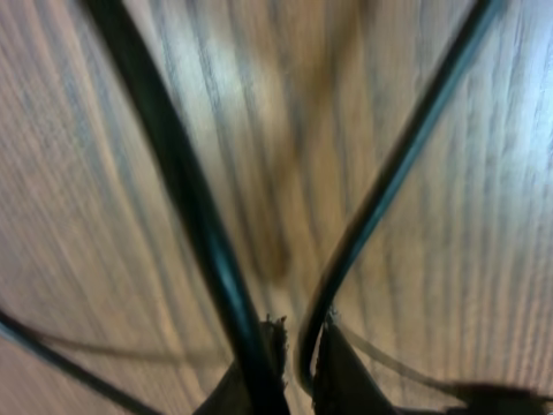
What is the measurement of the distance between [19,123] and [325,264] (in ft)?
0.305

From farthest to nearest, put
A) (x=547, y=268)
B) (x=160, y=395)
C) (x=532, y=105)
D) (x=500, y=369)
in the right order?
(x=160, y=395), (x=500, y=369), (x=547, y=268), (x=532, y=105)

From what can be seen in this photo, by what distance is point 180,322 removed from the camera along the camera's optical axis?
132 mm

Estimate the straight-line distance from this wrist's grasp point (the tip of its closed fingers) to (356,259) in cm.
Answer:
3.0

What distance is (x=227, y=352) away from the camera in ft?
0.446

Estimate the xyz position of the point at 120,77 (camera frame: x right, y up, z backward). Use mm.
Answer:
(-38, 32, -95)

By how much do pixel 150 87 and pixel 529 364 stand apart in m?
0.150

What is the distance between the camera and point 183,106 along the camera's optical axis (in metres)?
0.096

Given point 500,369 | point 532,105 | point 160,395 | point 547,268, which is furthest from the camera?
point 160,395

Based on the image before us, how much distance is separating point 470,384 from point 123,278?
0.417 ft

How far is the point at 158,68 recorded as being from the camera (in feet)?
0.305

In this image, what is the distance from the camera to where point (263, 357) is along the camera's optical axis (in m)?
0.071

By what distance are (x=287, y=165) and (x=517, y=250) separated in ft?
0.235

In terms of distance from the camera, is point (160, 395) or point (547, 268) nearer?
point (547, 268)

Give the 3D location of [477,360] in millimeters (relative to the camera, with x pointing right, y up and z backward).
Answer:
(70, -53, -125)

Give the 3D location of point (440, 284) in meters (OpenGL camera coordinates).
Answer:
(0.051, -0.024, -0.112)

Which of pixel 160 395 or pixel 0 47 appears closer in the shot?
pixel 0 47

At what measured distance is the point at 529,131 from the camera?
0.288ft

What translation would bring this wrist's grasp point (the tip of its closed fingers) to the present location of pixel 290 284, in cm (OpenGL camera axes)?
(-0.3, 1.0, -2.4)

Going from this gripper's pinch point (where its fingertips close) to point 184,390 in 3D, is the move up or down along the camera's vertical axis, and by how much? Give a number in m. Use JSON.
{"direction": "down", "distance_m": 0.037}

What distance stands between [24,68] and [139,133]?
0.031m

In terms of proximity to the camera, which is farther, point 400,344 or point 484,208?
point 400,344

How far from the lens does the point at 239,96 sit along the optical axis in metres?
0.094

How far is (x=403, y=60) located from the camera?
85 millimetres

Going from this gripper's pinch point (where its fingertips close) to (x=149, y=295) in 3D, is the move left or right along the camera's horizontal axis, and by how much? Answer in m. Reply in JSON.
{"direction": "left", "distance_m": 0.049}

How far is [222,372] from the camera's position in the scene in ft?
0.465

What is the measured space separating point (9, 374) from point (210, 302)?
95mm
